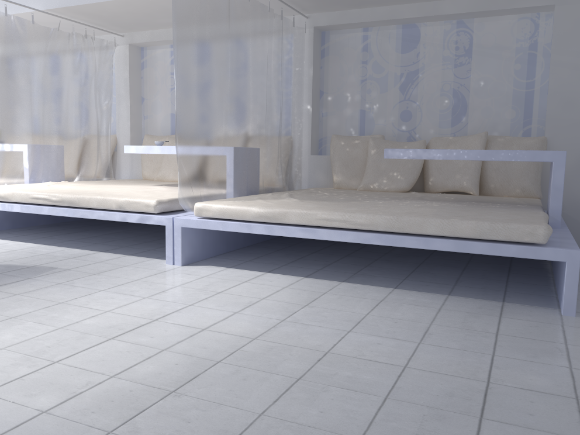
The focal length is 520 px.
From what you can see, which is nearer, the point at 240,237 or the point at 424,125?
the point at 240,237

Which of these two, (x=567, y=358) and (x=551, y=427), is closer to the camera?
(x=551, y=427)

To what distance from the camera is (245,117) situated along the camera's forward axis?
3.89 metres

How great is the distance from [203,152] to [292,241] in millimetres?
1162

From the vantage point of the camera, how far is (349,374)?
166 cm

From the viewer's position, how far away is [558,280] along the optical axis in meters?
2.75

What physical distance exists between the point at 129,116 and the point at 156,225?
1578 millimetres

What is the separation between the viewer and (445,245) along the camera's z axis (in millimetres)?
2527

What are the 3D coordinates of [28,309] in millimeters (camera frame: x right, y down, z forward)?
(-1149, 402, 2277)

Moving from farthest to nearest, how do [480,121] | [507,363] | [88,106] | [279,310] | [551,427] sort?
[88,106]
[480,121]
[279,310]
[507,363]
[551,427]

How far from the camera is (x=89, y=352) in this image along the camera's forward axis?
1.80 meters

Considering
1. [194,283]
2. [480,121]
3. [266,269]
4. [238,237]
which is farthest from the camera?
[480,121]

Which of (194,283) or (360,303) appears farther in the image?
(194,283)

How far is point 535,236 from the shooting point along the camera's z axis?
2.37 metres

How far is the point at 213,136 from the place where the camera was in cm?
350

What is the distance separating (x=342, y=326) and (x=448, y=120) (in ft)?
9.93

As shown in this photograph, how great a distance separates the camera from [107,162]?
567 cm

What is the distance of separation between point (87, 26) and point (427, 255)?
13.4 ft

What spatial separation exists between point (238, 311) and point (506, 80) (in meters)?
3.30

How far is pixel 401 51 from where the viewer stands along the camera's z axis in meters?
4.69

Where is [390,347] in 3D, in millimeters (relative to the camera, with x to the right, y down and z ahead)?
(369, 477, 1899)

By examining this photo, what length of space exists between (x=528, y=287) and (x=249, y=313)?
5.20 feet

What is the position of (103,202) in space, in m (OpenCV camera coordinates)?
(-1.23, -0.10, 3.43)
